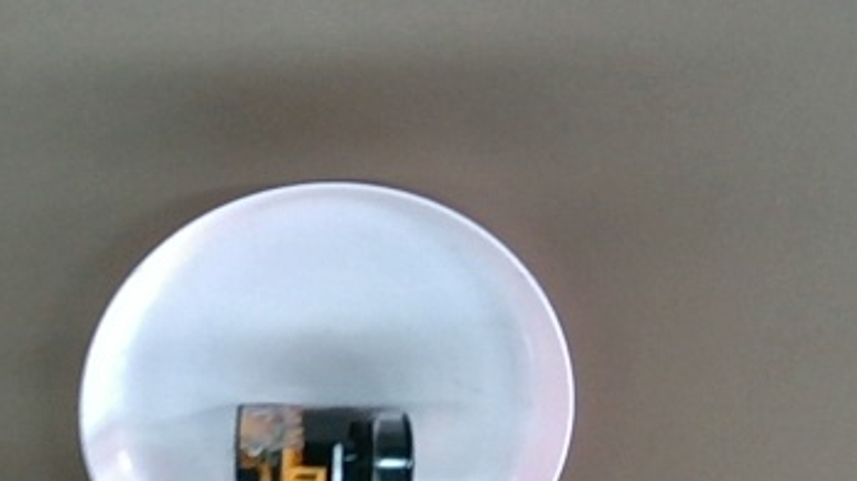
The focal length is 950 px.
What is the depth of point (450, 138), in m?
0.344
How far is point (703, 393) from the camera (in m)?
0.391
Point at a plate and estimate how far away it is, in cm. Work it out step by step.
Pixel: (317, 295)
Edge pixels: (79, 404), (573, 404)
Size in pixels = 573 - 79 = 494 px
Real size ≈ 18.6 cm
Distance from the camera = focal length × real size / size in pixels = 950 × 18.6 / 494 = 35.8 cm
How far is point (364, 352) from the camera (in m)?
0.367
